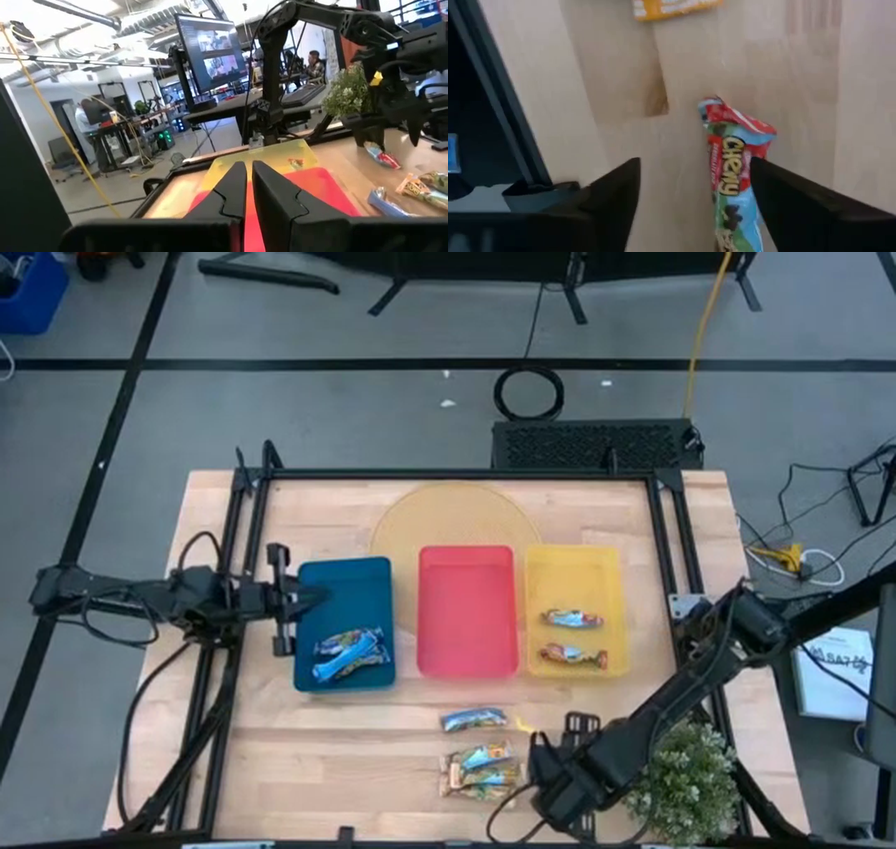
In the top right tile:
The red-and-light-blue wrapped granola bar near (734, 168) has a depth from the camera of 12 centimetres.
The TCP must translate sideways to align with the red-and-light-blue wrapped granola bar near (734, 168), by 2 centimetres to the right.
